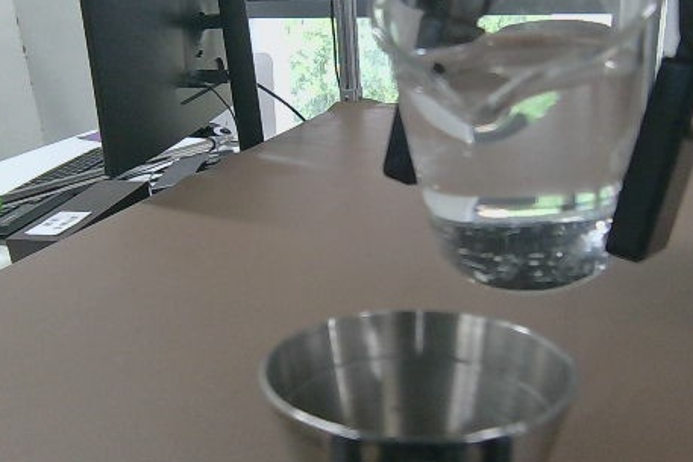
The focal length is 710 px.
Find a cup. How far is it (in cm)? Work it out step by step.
Location: (523, 70)
Opposite edges: (397, 86), (640, 113)
Apparent size = √((640 − 397)² + (113 − 86)²) = 244 px
Actual size ≈ 4.7 cm
Distance from the camera = focal length × actual size / apparent size = 710 × 4.7 / 244 = 13.7 cm
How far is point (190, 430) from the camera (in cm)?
45.8
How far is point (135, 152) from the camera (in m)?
0.927
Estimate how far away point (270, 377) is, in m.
0.295
